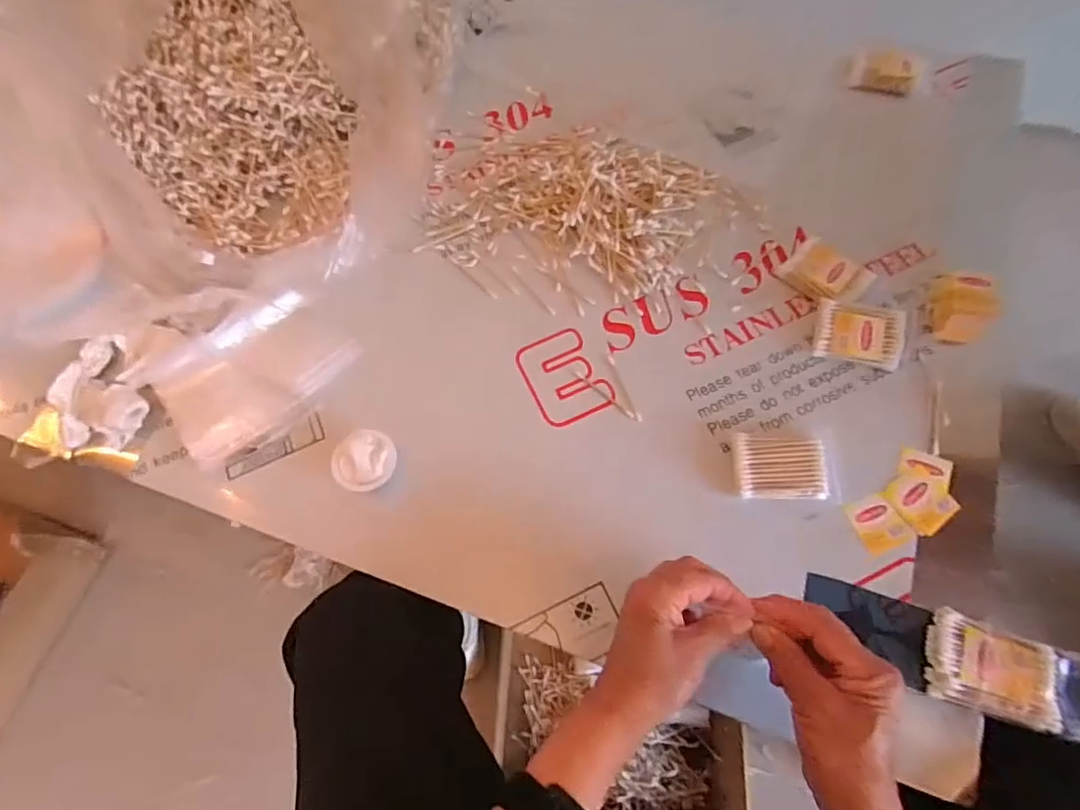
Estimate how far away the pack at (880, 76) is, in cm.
68.0
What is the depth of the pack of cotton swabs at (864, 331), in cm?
53.7
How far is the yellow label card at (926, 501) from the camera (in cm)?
47.8
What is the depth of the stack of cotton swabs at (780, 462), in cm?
49.3
